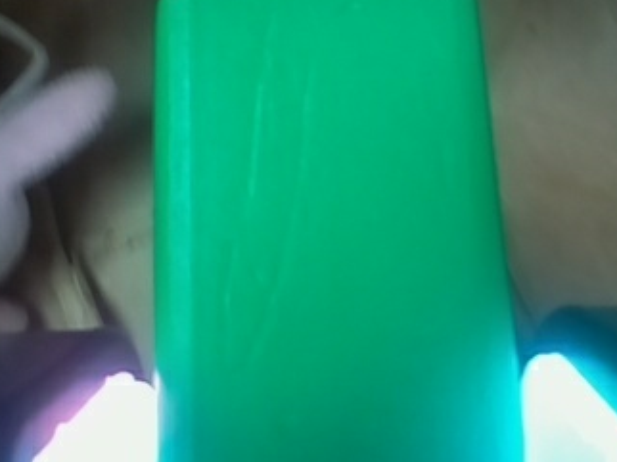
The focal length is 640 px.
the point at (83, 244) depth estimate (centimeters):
17.2
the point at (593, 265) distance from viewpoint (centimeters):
16.6
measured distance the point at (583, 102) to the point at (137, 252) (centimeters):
12.7
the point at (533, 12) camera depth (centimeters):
16.4
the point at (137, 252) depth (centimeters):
17.3
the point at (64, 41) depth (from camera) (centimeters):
17.0
